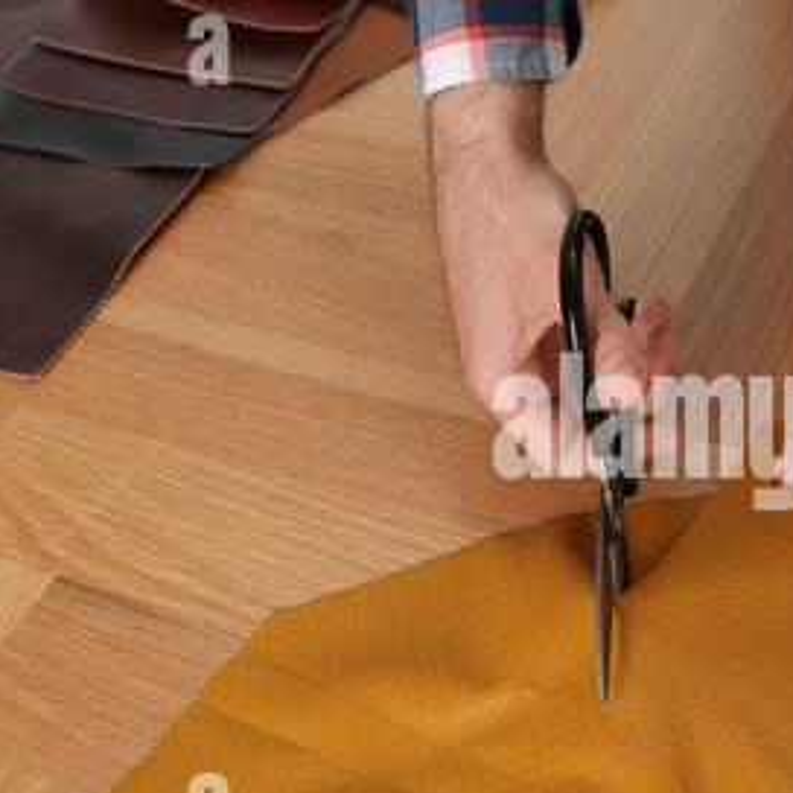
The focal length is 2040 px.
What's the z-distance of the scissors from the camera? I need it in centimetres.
85.1

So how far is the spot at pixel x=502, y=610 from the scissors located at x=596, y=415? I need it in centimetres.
10.9

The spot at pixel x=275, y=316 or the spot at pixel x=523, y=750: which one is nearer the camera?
spot at pixel x=523, y=750

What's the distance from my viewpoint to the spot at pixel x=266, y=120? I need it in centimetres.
119.3

